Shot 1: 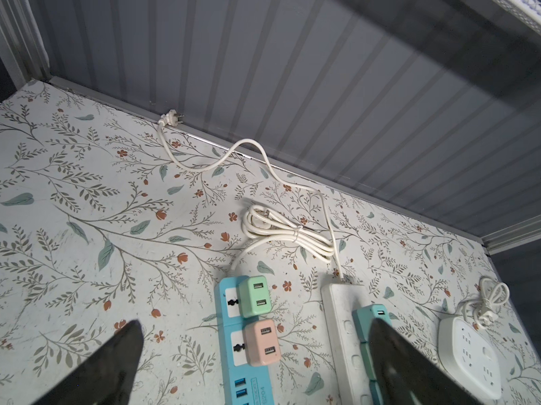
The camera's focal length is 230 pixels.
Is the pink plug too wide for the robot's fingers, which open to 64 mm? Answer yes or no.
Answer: no
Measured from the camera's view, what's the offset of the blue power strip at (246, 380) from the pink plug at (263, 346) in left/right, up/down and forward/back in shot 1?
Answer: left: 18 mm / down: 48 mm / forward: 18 mm
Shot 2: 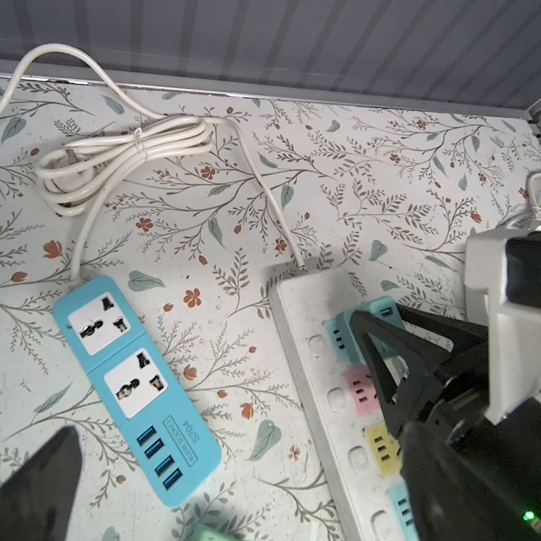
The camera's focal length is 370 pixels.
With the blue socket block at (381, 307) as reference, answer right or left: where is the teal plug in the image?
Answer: left
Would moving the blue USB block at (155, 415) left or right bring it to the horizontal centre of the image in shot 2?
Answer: right
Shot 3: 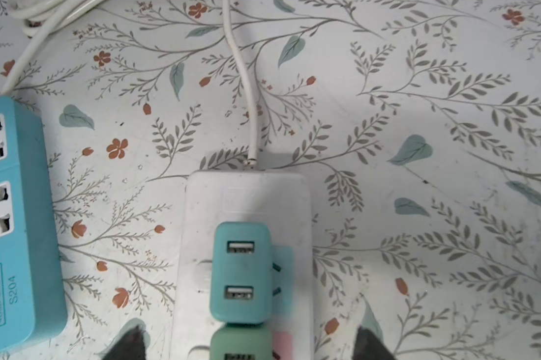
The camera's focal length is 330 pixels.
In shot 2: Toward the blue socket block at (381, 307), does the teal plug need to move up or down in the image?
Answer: up
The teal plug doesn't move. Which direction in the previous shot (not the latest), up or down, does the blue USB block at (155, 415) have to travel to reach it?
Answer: down
